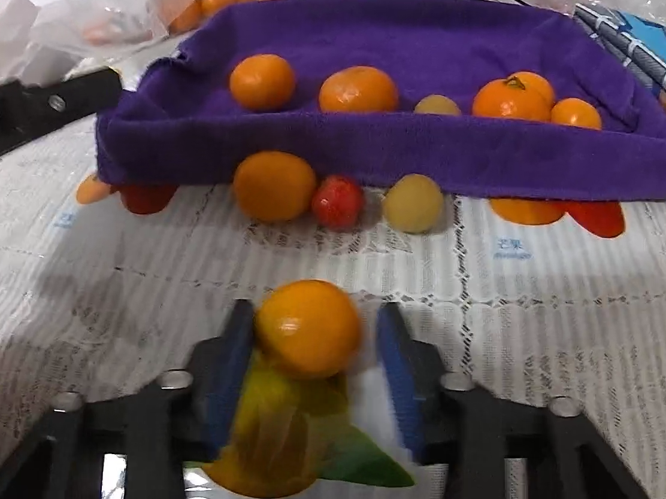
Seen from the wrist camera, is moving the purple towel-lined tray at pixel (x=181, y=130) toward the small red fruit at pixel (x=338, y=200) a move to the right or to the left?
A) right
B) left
A) right
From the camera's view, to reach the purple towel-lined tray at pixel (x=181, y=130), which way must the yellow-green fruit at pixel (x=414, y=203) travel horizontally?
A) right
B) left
B) left
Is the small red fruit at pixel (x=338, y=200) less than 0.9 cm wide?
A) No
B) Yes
A) No
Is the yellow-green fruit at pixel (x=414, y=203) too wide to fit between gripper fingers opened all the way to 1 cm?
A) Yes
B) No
A) Yes
